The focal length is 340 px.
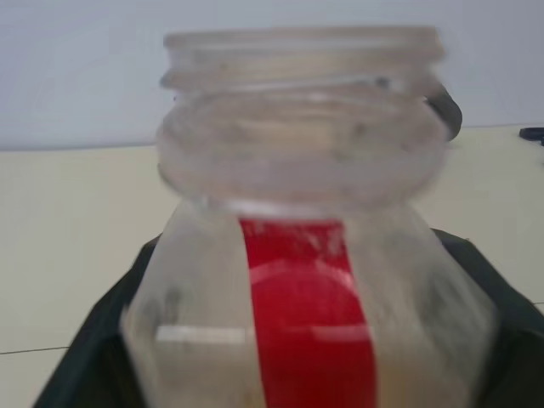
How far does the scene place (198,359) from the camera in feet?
0.313

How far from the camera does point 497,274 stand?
73 millimetres

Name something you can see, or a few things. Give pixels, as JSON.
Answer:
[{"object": "bottle", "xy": [306, 256]}]
